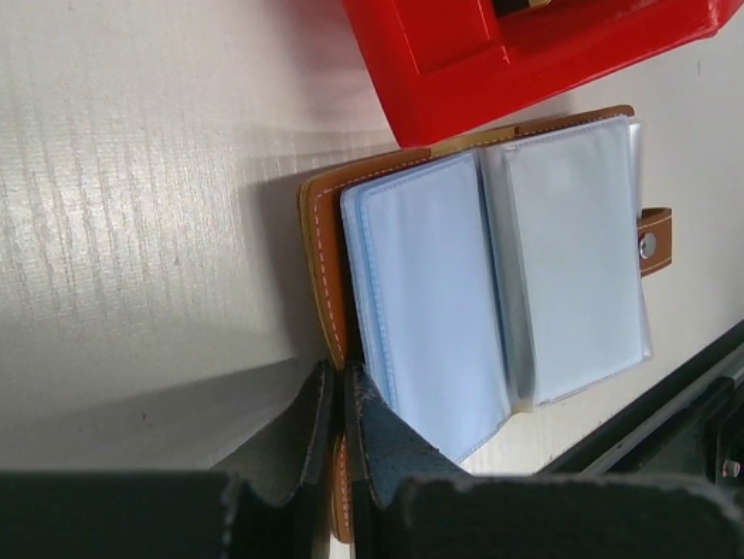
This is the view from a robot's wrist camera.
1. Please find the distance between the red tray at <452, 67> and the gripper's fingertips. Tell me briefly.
78 mm from the fingertips.
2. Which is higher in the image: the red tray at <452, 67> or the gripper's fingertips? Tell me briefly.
In the image, the red tray at <452, 67> appears higher than the gripper's fingertips.
